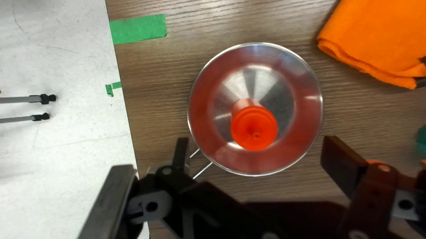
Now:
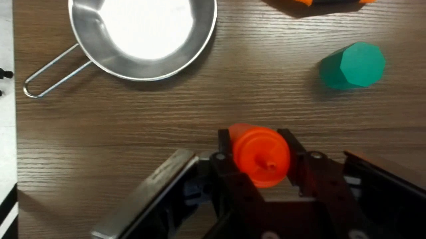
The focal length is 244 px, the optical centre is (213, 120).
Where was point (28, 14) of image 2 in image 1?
[145, 120]
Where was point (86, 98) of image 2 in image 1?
hidden
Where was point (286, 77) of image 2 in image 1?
[385, 149]
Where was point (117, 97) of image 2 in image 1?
[231, 181]
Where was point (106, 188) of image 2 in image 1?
out of view
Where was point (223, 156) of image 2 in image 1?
on the gripper
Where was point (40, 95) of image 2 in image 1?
hidden
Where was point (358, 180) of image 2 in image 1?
on the gripper
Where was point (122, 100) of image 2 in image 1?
[235, 183]
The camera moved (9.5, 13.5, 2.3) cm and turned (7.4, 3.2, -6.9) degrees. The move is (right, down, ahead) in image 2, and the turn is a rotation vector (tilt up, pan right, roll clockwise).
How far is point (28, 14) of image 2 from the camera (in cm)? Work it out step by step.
Same point in image 1: (145, 120)
Lens distortion: small
Without the rotation = (145, 120) rotated by (-7.4, -3.2, 6.9) degrees = (128, 143)
Disparity in y = 143 - 14 = 129 px
Pixels from centre = 143 - 120 = 23 px
Depth = (focal length * move down - pixels from centre * move ahead) / disparity = (244 * 13.5 - 23 * 2.3) / 129 = (3294 - 52.9) / 129 = 3241.1 / 129 = 25.1 cm
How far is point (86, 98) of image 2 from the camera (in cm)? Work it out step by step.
Same point in image 1: hidden, so can't triangulate
Depth by eye: about 25.6 cm
